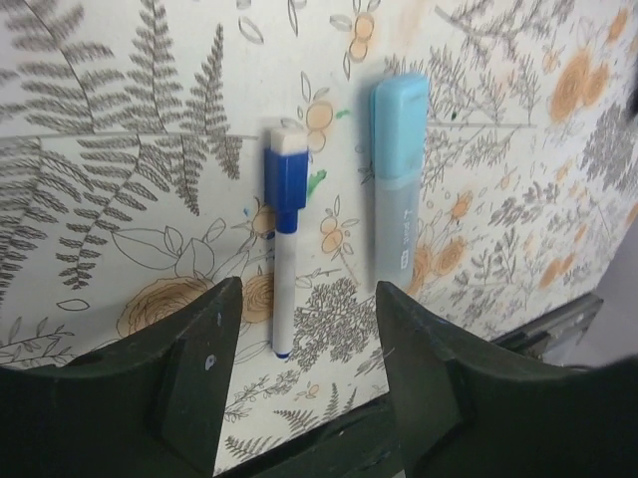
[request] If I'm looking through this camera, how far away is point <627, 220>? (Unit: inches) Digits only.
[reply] 20.4
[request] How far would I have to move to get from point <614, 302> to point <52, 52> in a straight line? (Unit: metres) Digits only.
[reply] 0.764
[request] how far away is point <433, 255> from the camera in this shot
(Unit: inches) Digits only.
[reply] 9.8
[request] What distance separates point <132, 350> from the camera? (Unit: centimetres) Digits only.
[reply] 8.2
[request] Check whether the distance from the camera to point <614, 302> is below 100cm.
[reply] Yes.
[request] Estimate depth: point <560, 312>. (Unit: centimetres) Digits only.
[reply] 52.6
